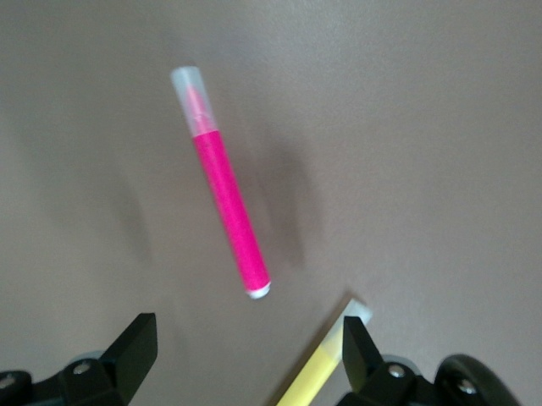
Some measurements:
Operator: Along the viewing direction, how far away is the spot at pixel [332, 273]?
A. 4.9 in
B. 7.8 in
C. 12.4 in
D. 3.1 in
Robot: B
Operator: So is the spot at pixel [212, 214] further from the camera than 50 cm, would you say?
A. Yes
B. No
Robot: B
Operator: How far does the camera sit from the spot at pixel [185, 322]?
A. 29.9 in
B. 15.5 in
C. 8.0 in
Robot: C
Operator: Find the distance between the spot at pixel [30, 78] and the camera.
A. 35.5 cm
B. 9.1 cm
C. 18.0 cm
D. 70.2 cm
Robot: C
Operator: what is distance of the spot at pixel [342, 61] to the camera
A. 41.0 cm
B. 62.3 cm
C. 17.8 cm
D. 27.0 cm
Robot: C
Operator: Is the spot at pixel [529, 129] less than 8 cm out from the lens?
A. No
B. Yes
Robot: A
